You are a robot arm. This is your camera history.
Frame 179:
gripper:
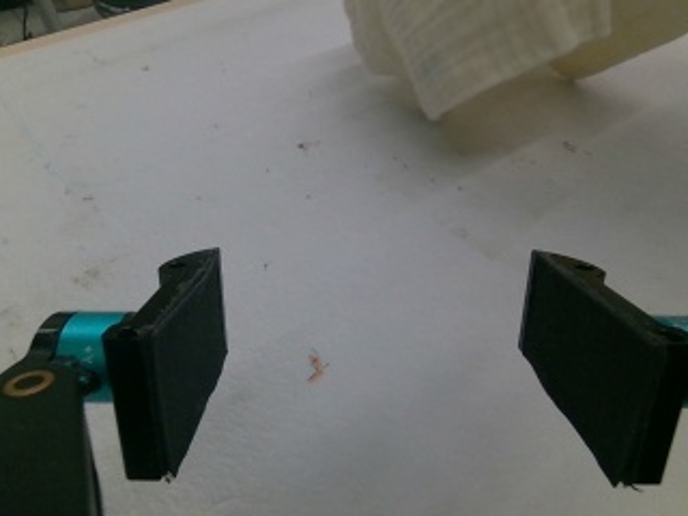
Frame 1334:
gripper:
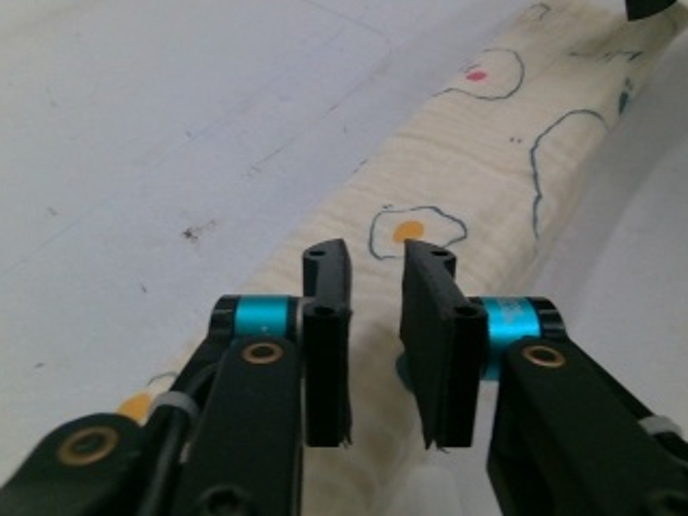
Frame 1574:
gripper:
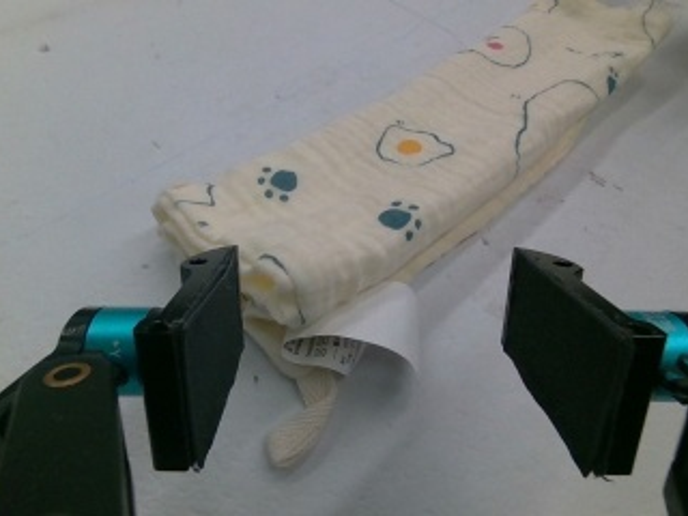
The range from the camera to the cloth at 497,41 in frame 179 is 22.0 cm.
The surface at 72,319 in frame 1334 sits 15.4 cm from the camera.
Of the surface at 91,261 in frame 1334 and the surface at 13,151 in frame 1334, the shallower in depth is the surface at 91,261 in frame 1334.
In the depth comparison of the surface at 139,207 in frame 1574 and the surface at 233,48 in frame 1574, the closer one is the surface at 139,207 in frame 1574.
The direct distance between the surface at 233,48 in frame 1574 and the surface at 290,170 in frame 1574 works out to 12.6 cm.
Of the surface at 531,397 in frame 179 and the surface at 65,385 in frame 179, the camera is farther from the surface at 531,397 in frame 179.
